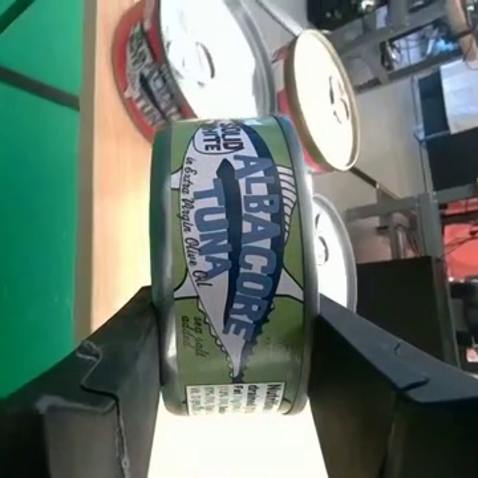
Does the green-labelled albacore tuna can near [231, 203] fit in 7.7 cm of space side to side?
Yes.
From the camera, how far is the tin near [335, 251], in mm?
Approx. 264 mm.
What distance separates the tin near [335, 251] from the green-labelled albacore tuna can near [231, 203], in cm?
Approx. 19.1 cm.
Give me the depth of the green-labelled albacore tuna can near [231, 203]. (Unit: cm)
Approx. 9.0 cm.
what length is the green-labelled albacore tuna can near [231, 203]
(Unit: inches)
Approx. 2.6 in.
